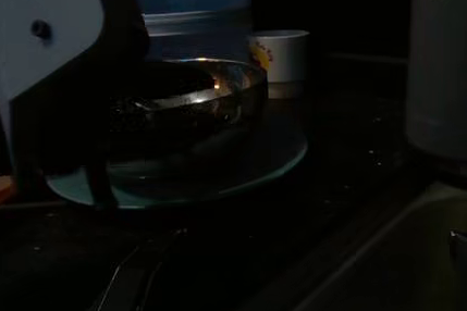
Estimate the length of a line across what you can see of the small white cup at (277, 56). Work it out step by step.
Physical span ≈ 7.3 cm
Edges: (250, 56), (306, 56)
Span in the image = 306 − 250 = 56 px
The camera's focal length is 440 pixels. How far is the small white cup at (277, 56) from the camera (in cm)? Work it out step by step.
Distance from the camera = focal length × physical span ÷ span in the image = 440 × 7.3 ÷ 56 = 57.4 cm
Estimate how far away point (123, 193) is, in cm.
31.6
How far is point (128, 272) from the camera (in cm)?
8.1
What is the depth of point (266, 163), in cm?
35.5
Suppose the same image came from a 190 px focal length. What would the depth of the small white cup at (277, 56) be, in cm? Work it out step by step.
Distance from the camera = focal length × physical span ÷ span in the image = 190 × 7.3 ÷ 56 = 24.8 cm
